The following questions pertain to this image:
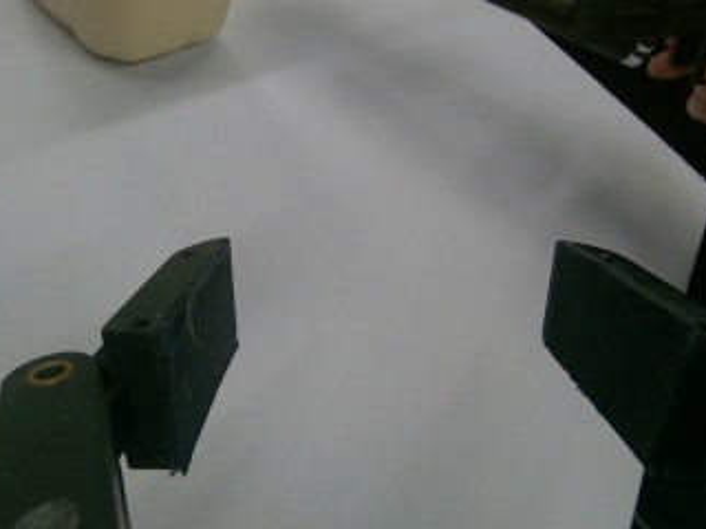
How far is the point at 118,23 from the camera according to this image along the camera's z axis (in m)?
0.20

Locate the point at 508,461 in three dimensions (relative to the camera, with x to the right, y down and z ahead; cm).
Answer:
(6.9, 8.8, 21.4)

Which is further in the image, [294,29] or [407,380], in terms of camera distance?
[294,29]

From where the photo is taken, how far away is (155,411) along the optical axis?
2.72 inches

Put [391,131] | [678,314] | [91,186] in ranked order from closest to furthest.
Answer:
1. [678,314]
2. [91,186]
3. [391,131]

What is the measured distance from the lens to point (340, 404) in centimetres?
19.2

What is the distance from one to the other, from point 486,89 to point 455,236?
166 millimetres

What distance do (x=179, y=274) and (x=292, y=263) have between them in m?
0.13

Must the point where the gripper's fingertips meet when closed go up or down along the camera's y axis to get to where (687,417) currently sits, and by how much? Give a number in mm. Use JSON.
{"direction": "down", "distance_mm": 22}

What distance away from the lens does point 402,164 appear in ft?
0.94

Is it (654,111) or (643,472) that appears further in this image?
(654,111)

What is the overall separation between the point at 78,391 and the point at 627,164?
457mm

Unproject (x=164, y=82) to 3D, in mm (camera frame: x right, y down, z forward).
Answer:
(-94, -91, 235)

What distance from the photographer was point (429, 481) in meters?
0.19

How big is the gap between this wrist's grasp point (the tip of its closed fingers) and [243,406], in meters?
0.09

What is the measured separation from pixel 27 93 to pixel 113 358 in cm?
18.9

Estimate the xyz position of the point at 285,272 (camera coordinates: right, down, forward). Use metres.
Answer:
(-0.030, 0.003, 0.211)

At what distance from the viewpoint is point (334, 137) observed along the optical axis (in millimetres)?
270

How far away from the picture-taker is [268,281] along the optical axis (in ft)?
0.67

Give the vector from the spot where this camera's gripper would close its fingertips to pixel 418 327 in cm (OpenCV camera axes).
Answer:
(2.3, 2.8, 11.7)

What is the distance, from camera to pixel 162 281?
80 mm

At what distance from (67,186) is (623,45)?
286 mm

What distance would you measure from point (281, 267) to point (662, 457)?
0.16 meters

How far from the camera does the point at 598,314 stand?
91mm

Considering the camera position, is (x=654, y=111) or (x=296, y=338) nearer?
(x=296, y=338)

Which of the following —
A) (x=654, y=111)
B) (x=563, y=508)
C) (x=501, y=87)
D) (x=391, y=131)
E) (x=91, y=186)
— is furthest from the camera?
(x=654, y=111)

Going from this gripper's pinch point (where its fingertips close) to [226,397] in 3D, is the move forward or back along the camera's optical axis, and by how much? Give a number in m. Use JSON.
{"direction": "forward", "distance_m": 0.061}
